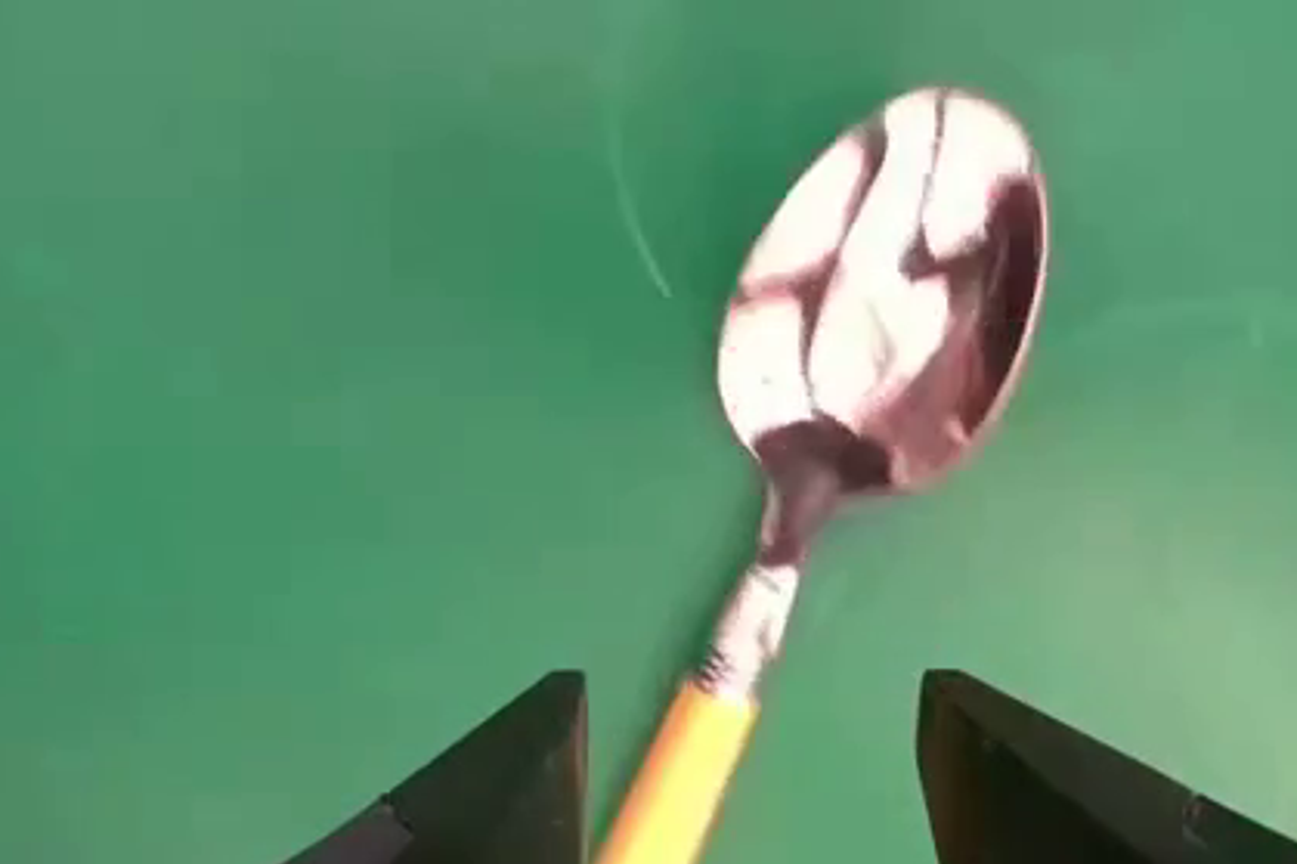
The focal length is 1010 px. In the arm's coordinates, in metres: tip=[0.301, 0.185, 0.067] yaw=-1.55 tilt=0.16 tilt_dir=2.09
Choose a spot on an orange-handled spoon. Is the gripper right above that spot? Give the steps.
Orange-handled spoon: pixel (763, 589)
Where the gripper would land: (800, 516)
Gap right in the image: about -0.005 m
Gap up in the image: about -0.016 m
Image right, in the arm's axes = (cos(yaw), sin(yaw)) = (cos(-1.55), sin(-1.55)) = (0.021, -1.000)
Image up, in the arm's axes = (-sin(yaw), cos(yaw)) = (1.000, 0.021)
Move = gap right * image right + gap up * image up = -0.005 * (0.021, -1.000) + (-0.016) * (1.000, 0.021) = (-0.016, 0.005) m
New position = tip + move = (0.301, 0.185) + (-0.016, 0.005) = (0.285, 0.190) m
Distance to move = sqrt((-0.016)^2 + 0.005^2) = 0.017 m
Lined up (within 0.02 m)? 0.017 < 0.02, so yes
